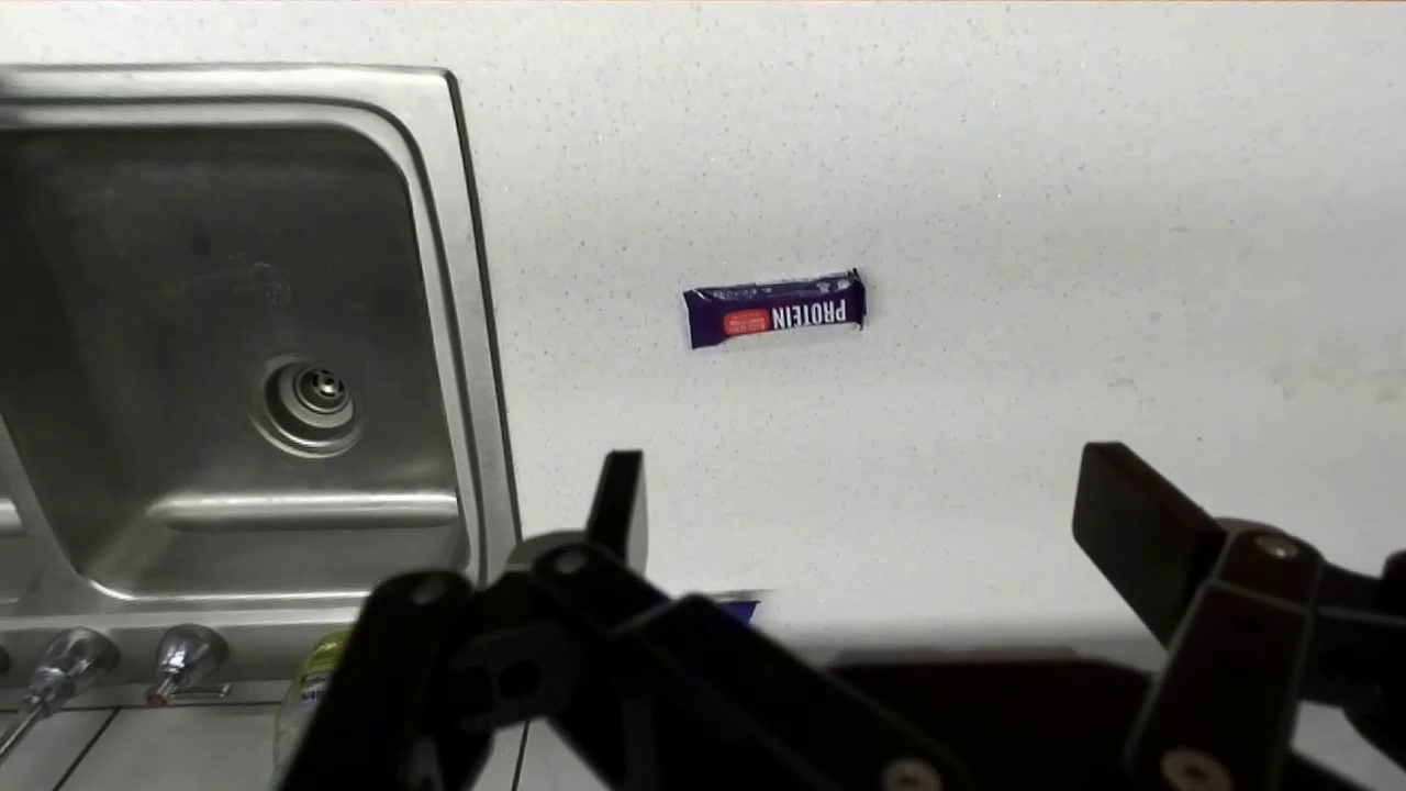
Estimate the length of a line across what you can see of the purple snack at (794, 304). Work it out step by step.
Actual size ≈ 13.8 cm
Edge pixels: (688, 319), (865, 295)
Size in pixels = √((865 − 688)² + (319 − 295)²) = 179 px
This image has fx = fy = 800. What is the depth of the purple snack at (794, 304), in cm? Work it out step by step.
Depth = focal length × actual size ÷ size in pixels = 800 × 13.8 ÷ 179 = 61.7 cm
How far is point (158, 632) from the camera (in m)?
0.75
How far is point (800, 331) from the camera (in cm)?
64.7
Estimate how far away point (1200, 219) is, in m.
0.62
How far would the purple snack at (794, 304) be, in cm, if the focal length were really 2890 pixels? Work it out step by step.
Depth = focal length × actual size ÷ size in pixels = 2890 × 13.8 ÷ 179 = 222.8 cm
